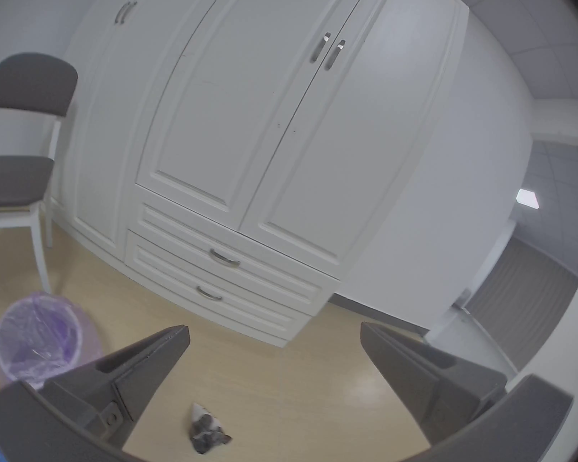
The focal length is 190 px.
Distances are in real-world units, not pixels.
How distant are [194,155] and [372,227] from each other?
594 mm

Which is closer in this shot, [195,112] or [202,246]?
[195,112]

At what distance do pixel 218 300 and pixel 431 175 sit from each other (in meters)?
1.426

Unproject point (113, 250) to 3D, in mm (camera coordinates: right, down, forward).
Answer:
(-737, 82, 579)

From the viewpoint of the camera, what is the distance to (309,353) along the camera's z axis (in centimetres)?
83.0

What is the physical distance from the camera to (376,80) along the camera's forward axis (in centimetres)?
42.2

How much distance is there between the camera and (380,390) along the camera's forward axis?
0.771 meters

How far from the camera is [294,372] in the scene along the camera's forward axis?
690 millimetres

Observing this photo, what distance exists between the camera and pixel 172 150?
47.4cm

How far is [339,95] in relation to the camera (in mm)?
442

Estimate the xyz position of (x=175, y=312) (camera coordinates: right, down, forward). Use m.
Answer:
(-0.468, 0.343, 0.649)

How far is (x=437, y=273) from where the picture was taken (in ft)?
4.324

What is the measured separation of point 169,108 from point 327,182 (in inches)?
20.83

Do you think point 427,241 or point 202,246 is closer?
point 202,246

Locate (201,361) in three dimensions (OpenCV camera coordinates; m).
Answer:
(-0.307, 0.474, 0.535)

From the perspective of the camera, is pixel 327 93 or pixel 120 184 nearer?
pixel 327 93

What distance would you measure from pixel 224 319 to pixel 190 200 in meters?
0.503

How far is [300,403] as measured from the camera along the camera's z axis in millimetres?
564

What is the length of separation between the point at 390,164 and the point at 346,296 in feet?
3.661

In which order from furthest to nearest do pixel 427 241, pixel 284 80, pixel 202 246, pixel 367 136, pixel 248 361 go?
1. pixel 427 241
2. pixel 248 361
3. pixel 202 246
4. pixel 367 136
5. pixel 284 80

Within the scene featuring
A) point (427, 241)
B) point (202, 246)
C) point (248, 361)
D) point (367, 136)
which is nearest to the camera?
point (367, 136)

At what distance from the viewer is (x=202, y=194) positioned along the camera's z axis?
1.722 feet

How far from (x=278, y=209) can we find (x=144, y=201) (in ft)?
1.511
